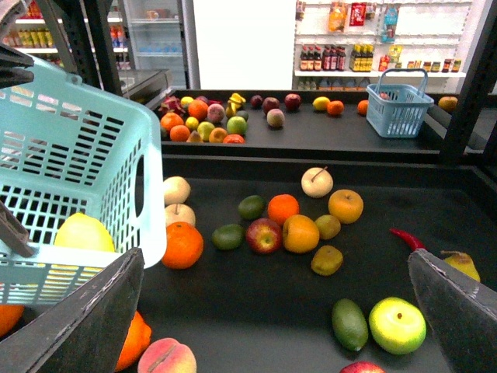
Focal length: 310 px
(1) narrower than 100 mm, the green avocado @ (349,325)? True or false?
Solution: True
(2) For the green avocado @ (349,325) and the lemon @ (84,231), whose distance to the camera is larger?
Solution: green avocado
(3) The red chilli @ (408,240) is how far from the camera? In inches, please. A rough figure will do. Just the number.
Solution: 28
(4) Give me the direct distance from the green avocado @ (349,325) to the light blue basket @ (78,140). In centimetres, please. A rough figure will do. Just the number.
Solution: 54
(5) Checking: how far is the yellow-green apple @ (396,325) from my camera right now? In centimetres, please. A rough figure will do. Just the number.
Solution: 49
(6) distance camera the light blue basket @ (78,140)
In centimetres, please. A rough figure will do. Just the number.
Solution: 50
